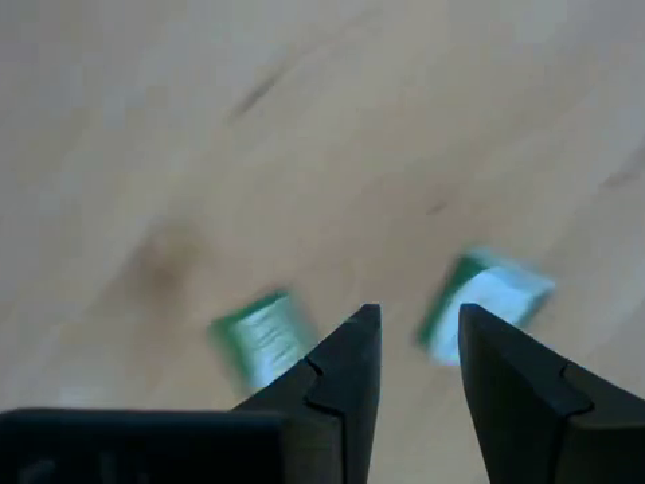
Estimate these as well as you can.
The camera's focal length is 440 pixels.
lens-to-point at (321, 97) distance ... 7.3 in.
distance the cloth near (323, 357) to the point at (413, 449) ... No cloth in this image.
real distance the point at (480, 188) to the point at (405, 79) ... 2.2 in.
the loose packets near (258, 335) depth value ... 7.9 in.
